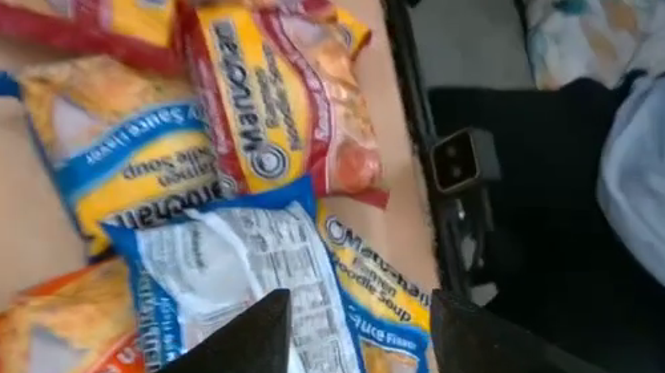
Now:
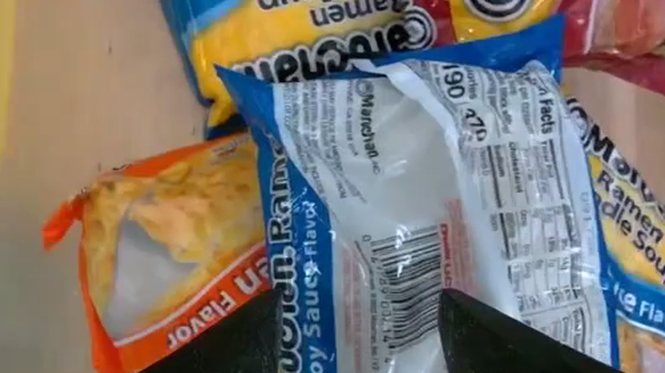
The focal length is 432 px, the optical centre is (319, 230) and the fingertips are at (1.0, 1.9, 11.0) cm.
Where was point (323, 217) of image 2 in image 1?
[173, 306]
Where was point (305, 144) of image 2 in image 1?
[158, 264]
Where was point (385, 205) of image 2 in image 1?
[209, 294]
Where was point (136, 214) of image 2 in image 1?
[43, 321]
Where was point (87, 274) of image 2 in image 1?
[1, 370]
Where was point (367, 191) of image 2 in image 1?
[198, 288]
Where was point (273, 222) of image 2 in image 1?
[141, 313]
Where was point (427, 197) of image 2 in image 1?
[232, 287]
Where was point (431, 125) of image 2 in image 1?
[231, 247]
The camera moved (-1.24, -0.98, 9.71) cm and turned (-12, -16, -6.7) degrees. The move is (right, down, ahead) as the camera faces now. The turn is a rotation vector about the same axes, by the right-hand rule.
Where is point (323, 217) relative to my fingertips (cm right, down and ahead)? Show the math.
Match in image 1: (173, 306)
Lens distortion: small
Corrected for the turn = (173, 306) rotated by (12, 16, 6.7) degrees = (298, 203)
Shift in x = 298 - 323 = -25 px
Pixels from centre = 298 - 319 = -21 px
Depth = (focal length × move right - pixels from centre × move ahead) / shift = (432 × (-1.24) - (-21) × 9.71) / (-25) = (-535.68 - (-203.91)) / (-25) = -331.77 / (-25) = 13.3 cm
Right of the camera = (x - centre x) × depth / focal length = (323 - 319) × 13.3 / 432 = 0.1 cm
Down from the camera = (y - centre y) × depth / focal length = (217 - 230) × 13.3 / 432 = -0.4 cm
From the fingertips = (right, down, depth) - fingertips = (0.1, -0.4, 13.3) - (1.0, 1.9, 11.0) = (-0.9, -2.3, 2.3) cm
If I closed now, would that point be between the fingertips? no
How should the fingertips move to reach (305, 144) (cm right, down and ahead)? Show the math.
Match in image 1: (158, 264)
Lens distortion: small
Corrected for the turn = (158, 264) rotated by (12, 16, 6.7) degrees = (287, 162)
Shift in x = 287 - 305 = -18 px
Pixels from centre = 287 - 319 = -32 px
Depth = (focal length × move right - pixels from centre × move ahead) / shift = (432 × (-1.24) - (-32) × 9.71) / (-18) = (-535.68 - (-310.72)) / (-18) = -224.96 / (-18) = 12.5 cm
Right of the camera = (x - centre x) × depth / focal length = (305 - 319) × 12.5 / 432 = -0.4 cm
Down from the camera = (y - centre y) × depth / focal length = (144 - 230) × 12.5 / 432 = -2.5 cm
From the fingertips = (right, down, depth) - fingertips = (-0.4, -2.5, 12.5) - (1.0, 1.9, 11.0) = (-1.4, -4.4, 1.5) cm
If I closed now, would that point be between the fingertips? no
